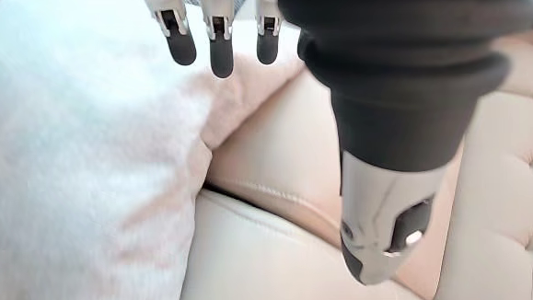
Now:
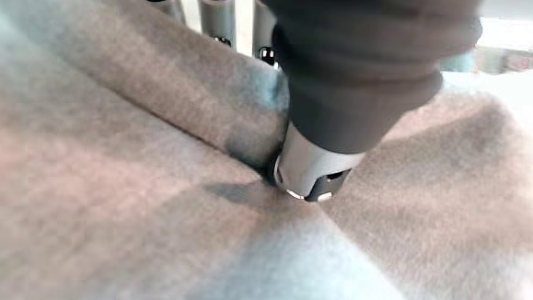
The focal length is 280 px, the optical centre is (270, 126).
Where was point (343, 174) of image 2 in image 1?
on the gripper
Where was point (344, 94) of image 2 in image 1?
moved
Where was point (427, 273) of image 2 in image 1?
out of view
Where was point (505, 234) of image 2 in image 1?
out of view
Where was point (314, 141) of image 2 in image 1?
on the gripper
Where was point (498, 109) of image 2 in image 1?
out of view
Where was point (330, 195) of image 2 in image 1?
on the gripper
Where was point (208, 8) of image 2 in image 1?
on the gripper
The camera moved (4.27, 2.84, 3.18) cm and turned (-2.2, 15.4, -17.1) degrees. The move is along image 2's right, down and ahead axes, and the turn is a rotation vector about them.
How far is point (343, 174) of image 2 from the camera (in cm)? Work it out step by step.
Same point in image 1: it moves with the camera, so can't triangulate
Estimated depth ~ 8.4 cm
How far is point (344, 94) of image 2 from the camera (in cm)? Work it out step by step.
Same point in image 1: it moved, so can't triangulate
Estimated depth ~ 6.3 cm
